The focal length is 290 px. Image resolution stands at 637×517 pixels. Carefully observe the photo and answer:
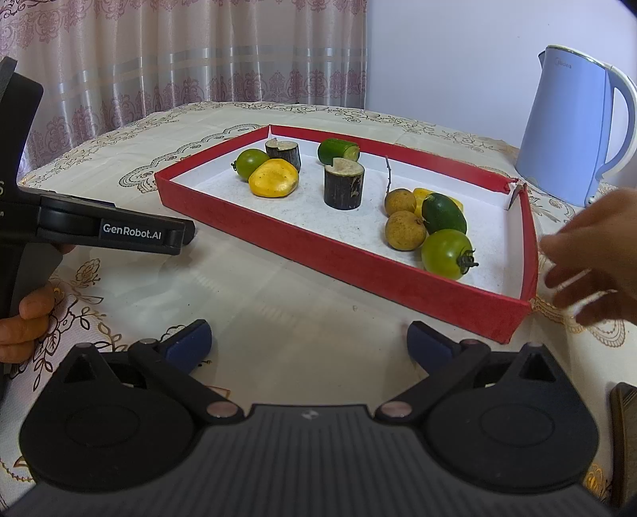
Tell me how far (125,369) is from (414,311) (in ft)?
0.50

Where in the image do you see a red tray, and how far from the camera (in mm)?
(358, 263), 167 mm

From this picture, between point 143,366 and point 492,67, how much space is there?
1249 mm

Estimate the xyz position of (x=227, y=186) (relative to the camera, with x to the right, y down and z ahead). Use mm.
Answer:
(-84, -68, 296)

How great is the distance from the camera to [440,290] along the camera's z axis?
5.81 inches

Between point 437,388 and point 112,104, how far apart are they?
1077mm

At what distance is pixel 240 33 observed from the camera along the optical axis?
0.87 m

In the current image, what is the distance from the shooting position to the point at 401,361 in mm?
143

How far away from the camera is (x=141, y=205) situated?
0.28 metres

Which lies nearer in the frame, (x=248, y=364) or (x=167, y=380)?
(x=167, y=380)

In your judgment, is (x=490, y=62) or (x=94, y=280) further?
(x=490, y=62)

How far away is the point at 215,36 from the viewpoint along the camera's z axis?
817 millimetres

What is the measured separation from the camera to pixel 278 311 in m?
0.17

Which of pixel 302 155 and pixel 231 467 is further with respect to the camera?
pixel 302 155

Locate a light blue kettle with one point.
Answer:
[573,127]

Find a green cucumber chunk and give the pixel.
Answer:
[338, 151]

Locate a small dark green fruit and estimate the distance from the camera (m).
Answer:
[444, 214], 0.188 m

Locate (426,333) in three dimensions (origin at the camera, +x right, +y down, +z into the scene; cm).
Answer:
(4.8, 3.4, 11.2)

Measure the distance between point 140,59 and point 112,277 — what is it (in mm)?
899

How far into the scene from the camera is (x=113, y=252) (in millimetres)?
209

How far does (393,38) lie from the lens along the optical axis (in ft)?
3.35
